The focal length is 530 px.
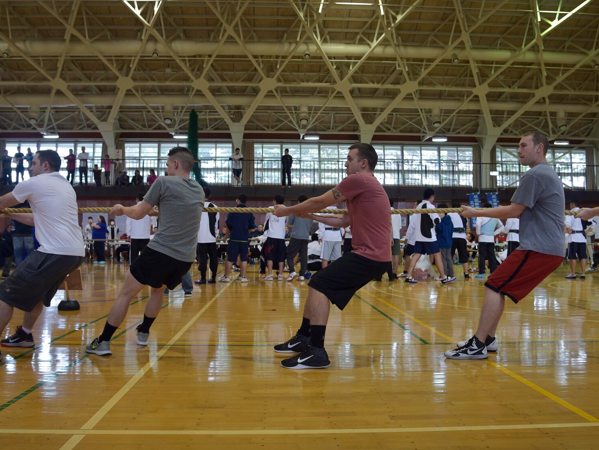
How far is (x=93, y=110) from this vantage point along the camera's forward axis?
3086 centimetres

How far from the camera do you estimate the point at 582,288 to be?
1079 centimetres

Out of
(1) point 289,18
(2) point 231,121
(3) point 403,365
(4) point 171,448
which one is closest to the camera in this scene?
(4) point 171,448

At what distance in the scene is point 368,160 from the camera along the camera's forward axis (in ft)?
14.4

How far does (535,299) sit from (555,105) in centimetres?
2246

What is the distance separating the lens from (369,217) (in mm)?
4317

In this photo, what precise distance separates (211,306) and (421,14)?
66.0ft

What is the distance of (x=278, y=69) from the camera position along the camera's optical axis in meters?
24.0

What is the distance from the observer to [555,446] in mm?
2543

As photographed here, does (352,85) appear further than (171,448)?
Yes

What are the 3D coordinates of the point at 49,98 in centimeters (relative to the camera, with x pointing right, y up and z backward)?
(-1270, 644, -2797)

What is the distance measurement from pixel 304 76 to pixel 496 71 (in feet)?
31.6

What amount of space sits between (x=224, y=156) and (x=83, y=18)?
1152cm

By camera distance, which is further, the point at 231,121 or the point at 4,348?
the point at 231,121

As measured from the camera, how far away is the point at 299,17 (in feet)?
75.7

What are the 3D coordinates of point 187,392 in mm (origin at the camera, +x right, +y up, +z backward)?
(-739, -1114, -3568)

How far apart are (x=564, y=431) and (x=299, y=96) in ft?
86.6

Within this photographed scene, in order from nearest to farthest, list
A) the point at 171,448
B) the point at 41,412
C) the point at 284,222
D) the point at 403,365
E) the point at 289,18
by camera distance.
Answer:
the point at 171,448 < the point at 41,412 < the point at 403,365 < the point at 284,222 < the point at 289,18

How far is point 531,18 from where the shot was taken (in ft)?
76.8

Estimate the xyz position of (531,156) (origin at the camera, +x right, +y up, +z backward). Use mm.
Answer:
(1940, 573, -4355)

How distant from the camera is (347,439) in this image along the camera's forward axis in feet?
8.85

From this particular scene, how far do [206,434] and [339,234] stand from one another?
9.88m

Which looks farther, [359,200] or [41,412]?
[359,200]
